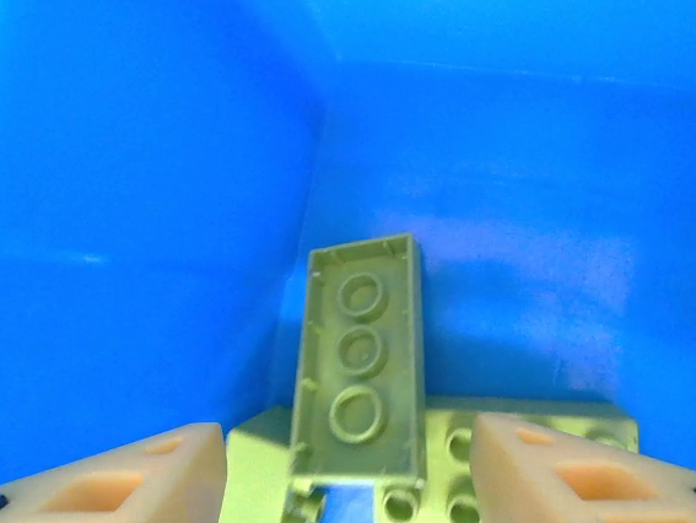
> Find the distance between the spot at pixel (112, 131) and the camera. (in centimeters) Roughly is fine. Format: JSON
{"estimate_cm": 8}
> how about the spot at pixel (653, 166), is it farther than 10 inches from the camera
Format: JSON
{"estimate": false}
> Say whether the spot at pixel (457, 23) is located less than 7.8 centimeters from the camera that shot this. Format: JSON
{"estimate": false}
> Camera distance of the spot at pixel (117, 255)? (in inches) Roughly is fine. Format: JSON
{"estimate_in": 3}
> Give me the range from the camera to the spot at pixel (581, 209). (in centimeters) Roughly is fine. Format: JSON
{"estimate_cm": 14}
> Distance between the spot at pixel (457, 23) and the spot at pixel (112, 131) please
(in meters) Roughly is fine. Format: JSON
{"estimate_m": 0.09}
